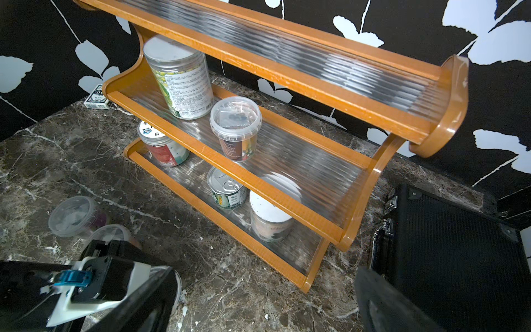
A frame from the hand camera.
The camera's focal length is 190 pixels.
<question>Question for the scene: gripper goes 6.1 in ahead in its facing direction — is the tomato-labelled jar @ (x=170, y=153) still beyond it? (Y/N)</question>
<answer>Y</answer>
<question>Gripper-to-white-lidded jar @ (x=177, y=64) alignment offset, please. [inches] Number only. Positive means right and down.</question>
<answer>[-4.7, -3.8]</answer>
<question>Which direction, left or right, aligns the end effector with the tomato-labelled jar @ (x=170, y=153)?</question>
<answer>left</answer>
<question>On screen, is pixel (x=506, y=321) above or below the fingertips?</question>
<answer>below</answer>
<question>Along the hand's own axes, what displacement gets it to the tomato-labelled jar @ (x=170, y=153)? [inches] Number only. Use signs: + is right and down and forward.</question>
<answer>[-8.3, 2.6, 12.7]</answer>
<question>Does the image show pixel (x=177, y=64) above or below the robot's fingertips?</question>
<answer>above</answer>
